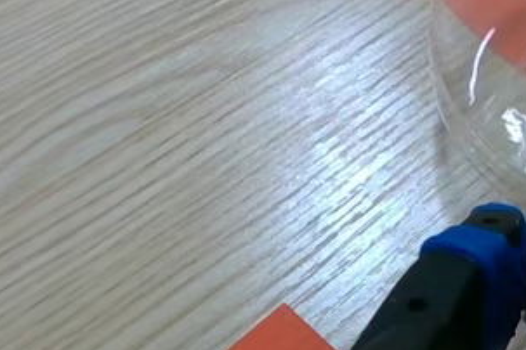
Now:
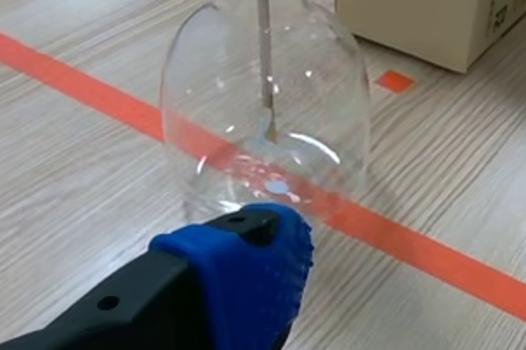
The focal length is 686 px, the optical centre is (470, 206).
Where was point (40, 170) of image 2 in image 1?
[196, 3]
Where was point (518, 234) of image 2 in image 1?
out of view
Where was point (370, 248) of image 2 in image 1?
out of view
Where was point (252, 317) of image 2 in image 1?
on the gripper
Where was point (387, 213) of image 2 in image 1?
out of view
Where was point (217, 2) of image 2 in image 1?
out of view
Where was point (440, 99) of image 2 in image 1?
out of view
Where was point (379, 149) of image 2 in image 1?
out of view
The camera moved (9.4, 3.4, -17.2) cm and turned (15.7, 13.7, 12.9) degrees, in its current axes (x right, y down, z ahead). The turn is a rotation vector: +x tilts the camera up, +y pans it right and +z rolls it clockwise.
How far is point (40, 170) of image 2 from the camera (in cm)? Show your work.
Same point in image 1: (196, 3)
Lens distortion: too large to triangulate
Depth ≈ 33.8 cm
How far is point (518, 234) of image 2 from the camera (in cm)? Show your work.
Same point in image 1: out of view, so can't triangulate
Depth ≈ 34.3 cm
